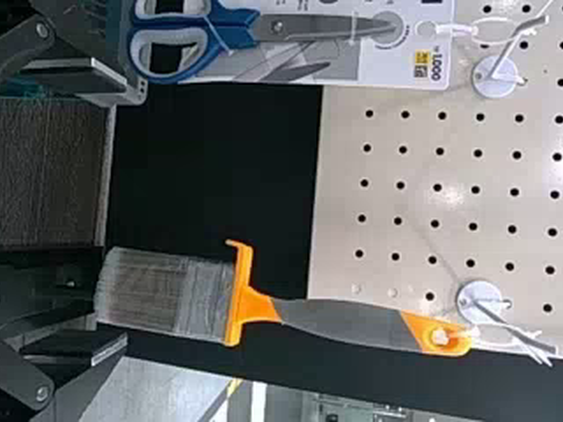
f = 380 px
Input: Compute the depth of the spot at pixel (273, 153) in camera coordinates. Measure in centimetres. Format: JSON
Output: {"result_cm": 39.5}
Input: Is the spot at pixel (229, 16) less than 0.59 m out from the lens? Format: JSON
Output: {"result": true}
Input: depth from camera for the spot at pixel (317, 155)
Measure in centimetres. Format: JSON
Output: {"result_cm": 38.4}
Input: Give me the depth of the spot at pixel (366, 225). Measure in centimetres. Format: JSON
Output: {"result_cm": 34.2}
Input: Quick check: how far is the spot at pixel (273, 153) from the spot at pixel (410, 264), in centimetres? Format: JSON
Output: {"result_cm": 17.4}
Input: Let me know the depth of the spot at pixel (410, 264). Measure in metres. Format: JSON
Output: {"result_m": 0.334}
